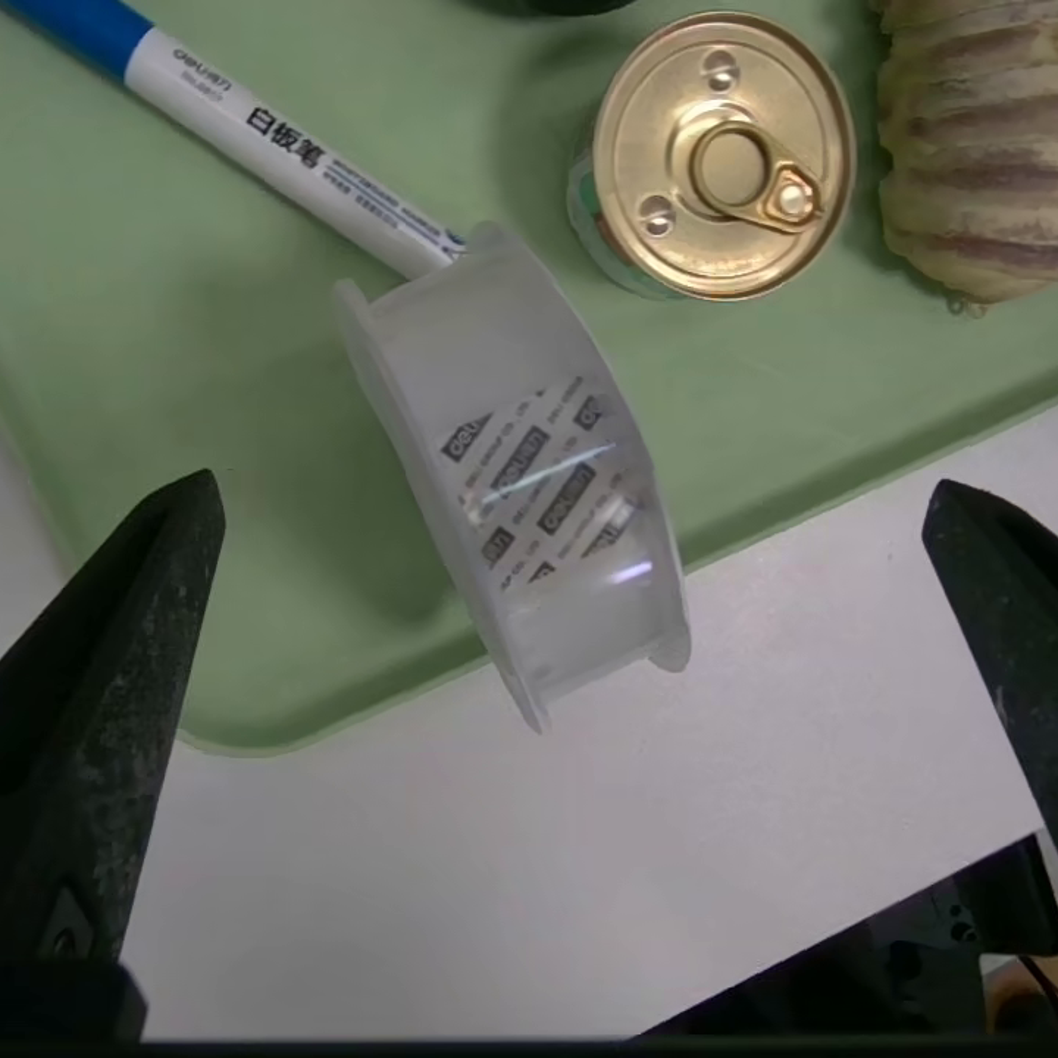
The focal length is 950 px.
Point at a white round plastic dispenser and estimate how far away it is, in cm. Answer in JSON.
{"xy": [482, 376], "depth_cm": 16.5}
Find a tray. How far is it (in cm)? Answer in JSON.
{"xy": [124, 274], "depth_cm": 23.7}
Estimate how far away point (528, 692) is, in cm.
18.0
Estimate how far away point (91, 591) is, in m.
0.096
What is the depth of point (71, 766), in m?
0.077
